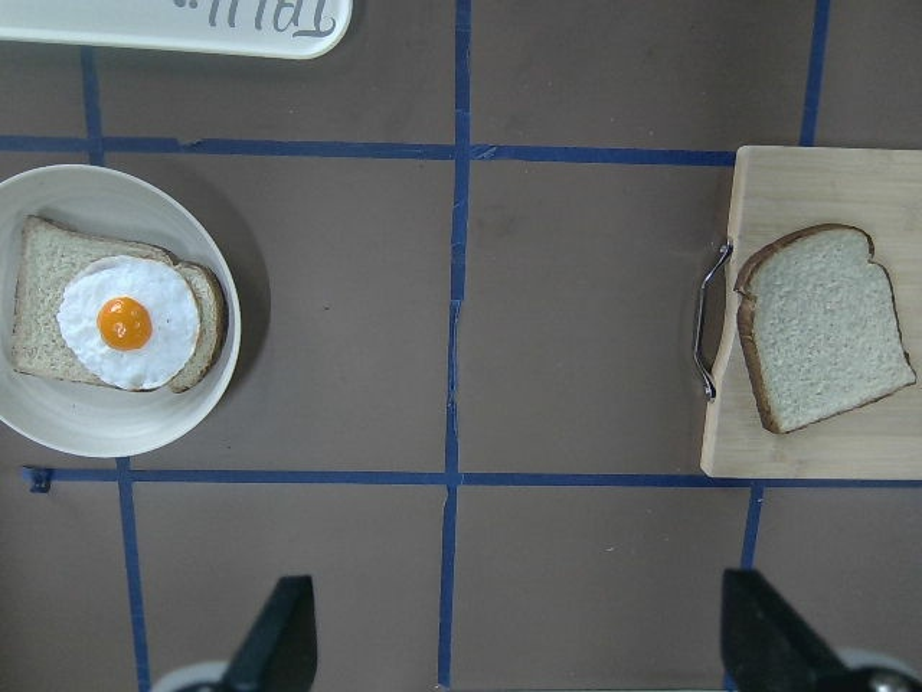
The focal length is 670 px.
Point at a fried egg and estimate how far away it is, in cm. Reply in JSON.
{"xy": [130, 310], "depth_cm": 44.3}
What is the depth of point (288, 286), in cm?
47.3
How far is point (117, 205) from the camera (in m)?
0.449
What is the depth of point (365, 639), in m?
0.538
